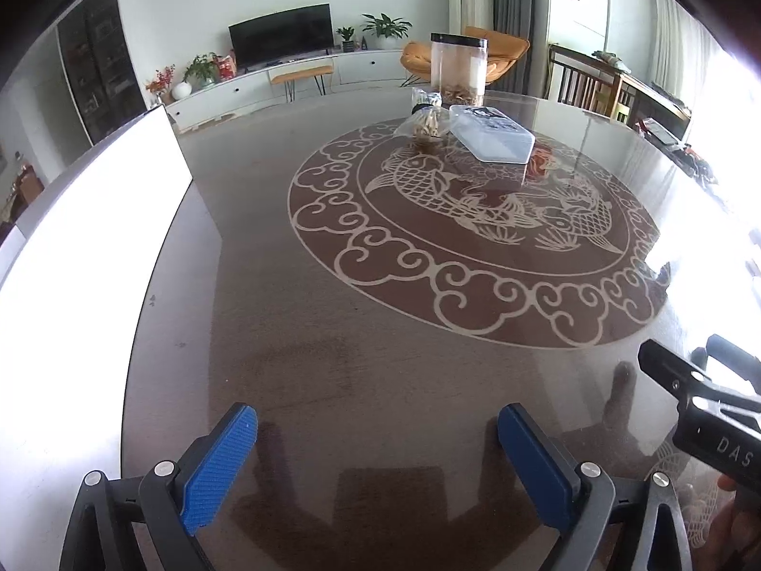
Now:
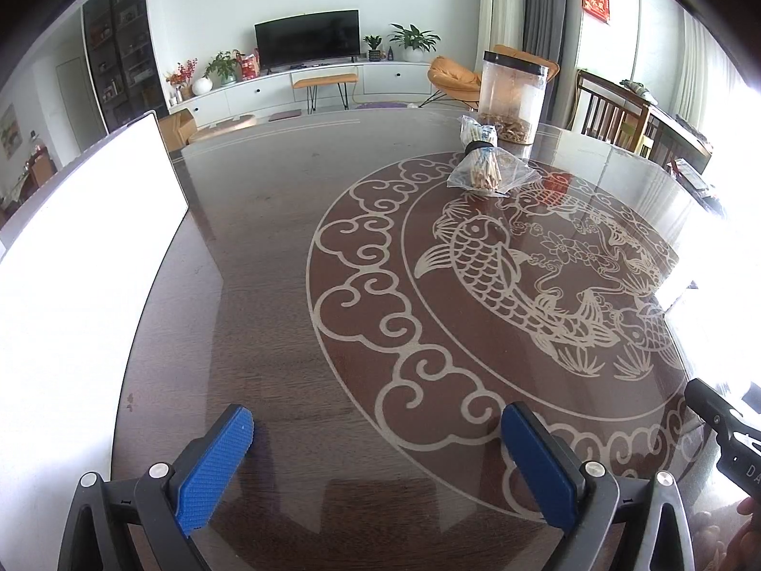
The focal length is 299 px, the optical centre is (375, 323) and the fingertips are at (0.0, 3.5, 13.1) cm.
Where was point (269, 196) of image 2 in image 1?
[252, 163]
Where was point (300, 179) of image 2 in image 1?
[281, 148]
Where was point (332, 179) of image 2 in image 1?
[305, 146]
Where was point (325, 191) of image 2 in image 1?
[300, 155]
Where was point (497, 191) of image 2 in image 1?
[435, 136]
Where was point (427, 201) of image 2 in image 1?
[379, 149]
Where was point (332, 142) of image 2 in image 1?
[306, 121]
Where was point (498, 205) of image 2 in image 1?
[439, 148]
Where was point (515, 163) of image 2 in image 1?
[449, 115]
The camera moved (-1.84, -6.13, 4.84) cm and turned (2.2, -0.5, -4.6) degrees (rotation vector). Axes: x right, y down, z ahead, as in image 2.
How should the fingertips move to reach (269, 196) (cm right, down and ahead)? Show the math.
In image 1: (252, 163)
Lens distortion: too large to triangulate
Depth ~ 20.8 cm
Right of the camera ~ -8.2 cm
Down from the camera ~ -9.9 cm
From the fingertips = (right, down, depth) - fingertips = (-8.2, -9.9, 20.8) - (0.0, 3.5, 13.1) = (-8.2, -13.4, 7.7) cm
Would the fingertips close on that exact spot? no
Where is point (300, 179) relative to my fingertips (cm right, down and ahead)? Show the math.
In image 1: (281, 148)
Lens distortion: too large to triangulate
Depth ~ 22.1 cm
Right of the camera ~ -6.2 cm
Down from the camera ~ -11.8 cm
From the fingertips = (right, down, depth) - fingertips = (-6.2, -11.8, 22.1) - (0.0, 3.5, 13.1) = (-6.2, -15.3, 9.0) cm
Would the fingertips close on that exact spot? no
